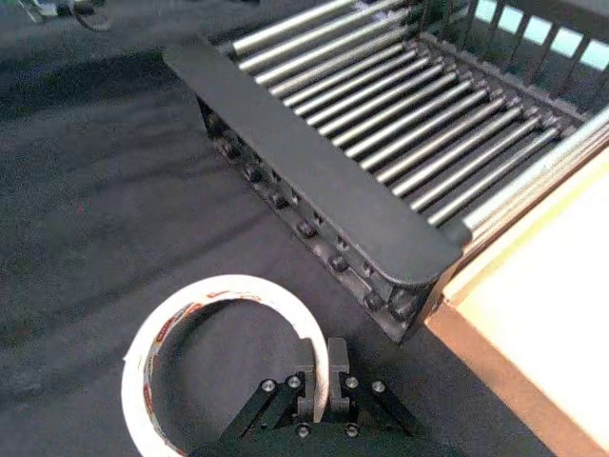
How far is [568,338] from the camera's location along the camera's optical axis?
202 mm

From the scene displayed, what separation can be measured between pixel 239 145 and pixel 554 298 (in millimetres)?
230

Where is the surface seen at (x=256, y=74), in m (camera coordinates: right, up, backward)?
(-0.039, 0.122, -0.287)

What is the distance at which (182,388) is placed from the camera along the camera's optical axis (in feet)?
0.656

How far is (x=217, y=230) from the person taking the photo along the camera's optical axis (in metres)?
0.261

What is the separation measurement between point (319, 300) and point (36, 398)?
0.535 feet

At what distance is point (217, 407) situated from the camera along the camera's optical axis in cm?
19.4

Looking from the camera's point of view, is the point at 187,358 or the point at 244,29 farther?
the point at 244,29

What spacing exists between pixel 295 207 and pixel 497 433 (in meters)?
0.166

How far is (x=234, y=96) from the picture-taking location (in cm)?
20.3

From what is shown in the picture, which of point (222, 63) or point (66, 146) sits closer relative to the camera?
point (222, 63)

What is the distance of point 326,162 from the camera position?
0.557ft

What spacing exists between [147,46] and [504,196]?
41.5cm

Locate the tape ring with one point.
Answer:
(229,287)

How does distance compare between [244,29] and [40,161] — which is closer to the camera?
[40,161]

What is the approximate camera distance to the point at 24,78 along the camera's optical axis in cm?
39.1

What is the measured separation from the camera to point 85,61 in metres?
0.405

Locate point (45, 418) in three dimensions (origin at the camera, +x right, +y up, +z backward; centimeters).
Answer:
(-13.7, -9.7, -19.5)
